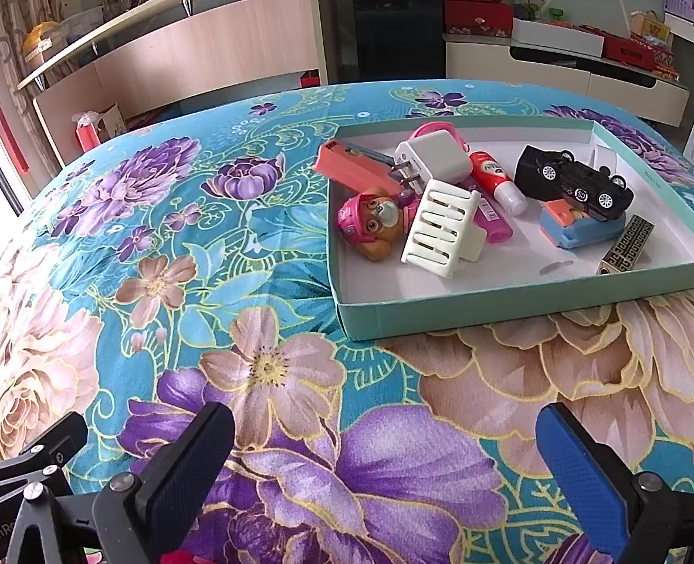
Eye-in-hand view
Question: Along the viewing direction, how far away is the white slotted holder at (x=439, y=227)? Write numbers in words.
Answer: Nineteen centimetres

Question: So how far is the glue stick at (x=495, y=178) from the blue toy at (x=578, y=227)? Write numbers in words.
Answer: Eight centimetres

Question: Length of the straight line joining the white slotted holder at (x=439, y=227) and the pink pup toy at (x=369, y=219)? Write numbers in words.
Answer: Five centimetres

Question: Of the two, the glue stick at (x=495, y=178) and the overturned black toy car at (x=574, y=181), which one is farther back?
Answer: The glue stick

